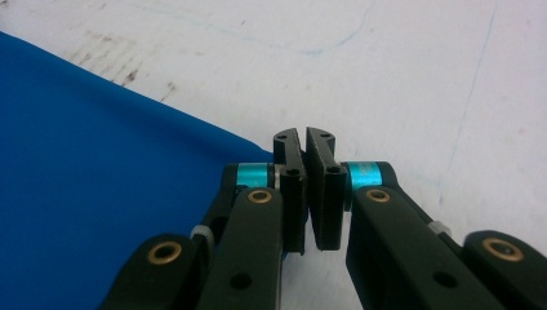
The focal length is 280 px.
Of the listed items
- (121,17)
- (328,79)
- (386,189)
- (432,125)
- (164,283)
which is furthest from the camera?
(121,17)

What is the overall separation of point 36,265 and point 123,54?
13.7 cm

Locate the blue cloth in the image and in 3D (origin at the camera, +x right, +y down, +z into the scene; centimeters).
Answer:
(97,194), at (-8.7, 2.0, 13.9)

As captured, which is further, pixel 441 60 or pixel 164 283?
pixel 441 60

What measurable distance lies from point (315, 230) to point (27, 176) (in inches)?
6.23

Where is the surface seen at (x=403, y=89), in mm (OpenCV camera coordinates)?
(71, -35, 153)

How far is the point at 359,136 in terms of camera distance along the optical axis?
14.2cm

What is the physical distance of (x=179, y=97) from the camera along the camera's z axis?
0.17 m

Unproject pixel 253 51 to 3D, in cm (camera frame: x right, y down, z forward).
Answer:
(-1.3, -6.7, 18.0)

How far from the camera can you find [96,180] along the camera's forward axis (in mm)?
143

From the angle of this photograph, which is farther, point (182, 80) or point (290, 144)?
point (182, 80)

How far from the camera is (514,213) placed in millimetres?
116

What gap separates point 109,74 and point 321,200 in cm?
17.4

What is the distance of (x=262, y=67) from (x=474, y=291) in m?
0.15

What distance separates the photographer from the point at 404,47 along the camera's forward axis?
16.7 cm

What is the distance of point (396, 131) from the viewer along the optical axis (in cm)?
14.1

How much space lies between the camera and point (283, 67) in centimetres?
17.0

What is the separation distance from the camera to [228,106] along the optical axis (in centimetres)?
16.0
